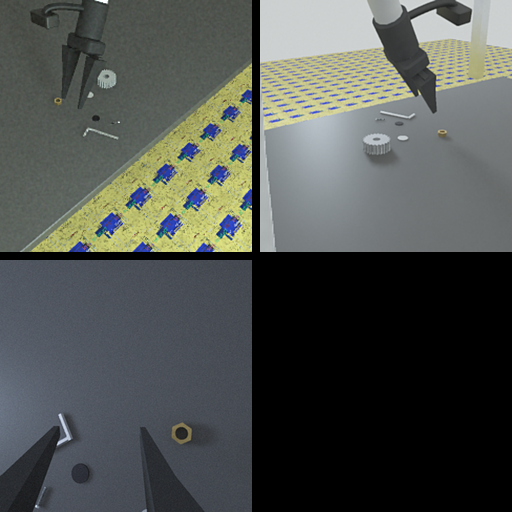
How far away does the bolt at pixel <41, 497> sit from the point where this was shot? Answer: 23.2 centimetres
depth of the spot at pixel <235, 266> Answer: 22.6 centimetres
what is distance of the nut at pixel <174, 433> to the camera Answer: 20.5 centimetres
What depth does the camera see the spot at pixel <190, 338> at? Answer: 22.5 centimetres
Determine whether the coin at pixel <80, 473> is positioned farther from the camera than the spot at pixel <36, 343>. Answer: no
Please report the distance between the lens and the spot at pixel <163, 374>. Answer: 22.6 centimetres
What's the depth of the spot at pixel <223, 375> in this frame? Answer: 21.1 centimetres
